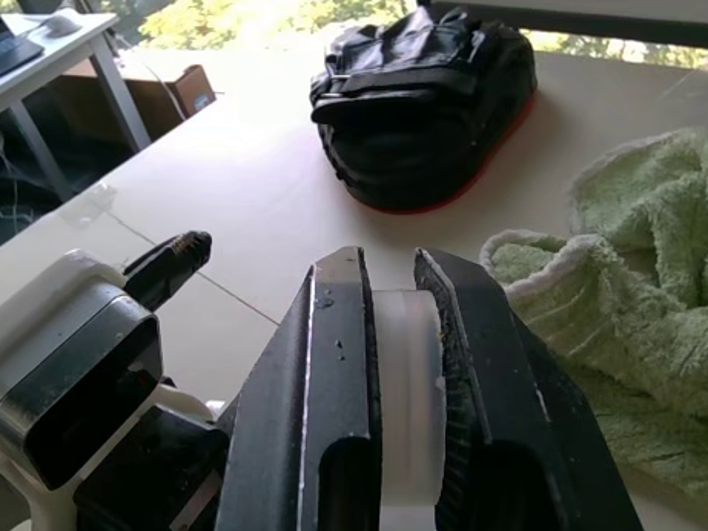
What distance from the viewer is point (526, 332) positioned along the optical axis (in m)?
0.080

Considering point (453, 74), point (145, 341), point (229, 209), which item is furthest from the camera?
point (229, 209)

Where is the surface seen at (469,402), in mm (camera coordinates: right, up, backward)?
(12, -15, -70)

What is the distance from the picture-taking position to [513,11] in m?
0.736

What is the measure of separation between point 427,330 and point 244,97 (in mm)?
718

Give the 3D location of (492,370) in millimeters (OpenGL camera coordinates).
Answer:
(15, -12, -72)

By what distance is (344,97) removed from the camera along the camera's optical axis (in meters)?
0.491

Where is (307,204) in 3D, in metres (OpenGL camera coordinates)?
(-0.043, 0.054, -0.561)

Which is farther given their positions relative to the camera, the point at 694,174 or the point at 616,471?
the point at 694,174

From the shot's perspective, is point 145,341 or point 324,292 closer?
point 324,292

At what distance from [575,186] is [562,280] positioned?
16.0 centimetres

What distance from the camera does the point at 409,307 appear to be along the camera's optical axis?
0.085 meters

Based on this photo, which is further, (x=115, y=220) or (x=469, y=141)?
(x=115, y=220)

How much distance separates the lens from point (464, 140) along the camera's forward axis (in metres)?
0.486

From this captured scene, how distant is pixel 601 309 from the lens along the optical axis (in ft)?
0.993

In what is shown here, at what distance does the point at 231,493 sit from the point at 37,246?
2.224 ft

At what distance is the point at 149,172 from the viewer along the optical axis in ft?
2.274

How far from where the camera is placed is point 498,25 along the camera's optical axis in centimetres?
53.5

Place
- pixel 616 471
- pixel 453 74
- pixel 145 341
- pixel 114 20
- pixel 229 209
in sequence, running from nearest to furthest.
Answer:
pixel 616 471, pixel 145 341, pixel 453 74, pixel 229 209, pixel 114 20

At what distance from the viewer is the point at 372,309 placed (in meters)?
0.081

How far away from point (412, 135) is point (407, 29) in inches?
5.50

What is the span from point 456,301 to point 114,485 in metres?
0.134

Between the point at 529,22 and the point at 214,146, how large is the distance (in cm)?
39.2
